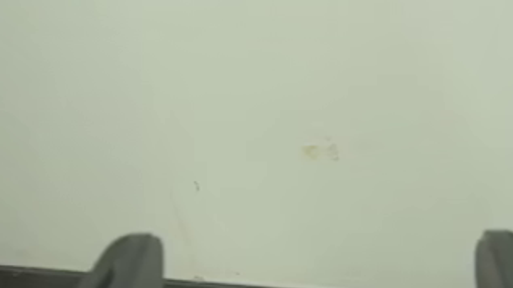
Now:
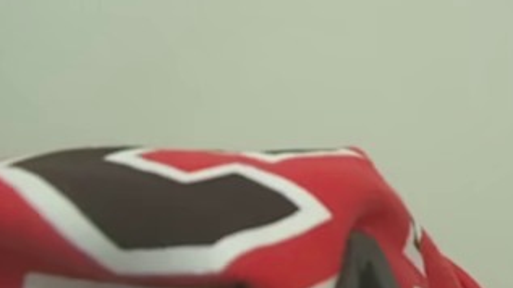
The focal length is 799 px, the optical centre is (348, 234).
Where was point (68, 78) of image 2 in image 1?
out of view
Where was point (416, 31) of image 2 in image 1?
out of view
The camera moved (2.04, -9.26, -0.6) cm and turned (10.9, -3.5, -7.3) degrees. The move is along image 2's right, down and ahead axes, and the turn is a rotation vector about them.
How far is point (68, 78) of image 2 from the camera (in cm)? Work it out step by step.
In image 1: out of view, so can't triangulate
Depth: about 67.6 cm
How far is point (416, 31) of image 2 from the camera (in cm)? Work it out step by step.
In image 1: out of view, so can't triangulate
Depth: about 54.1 cm
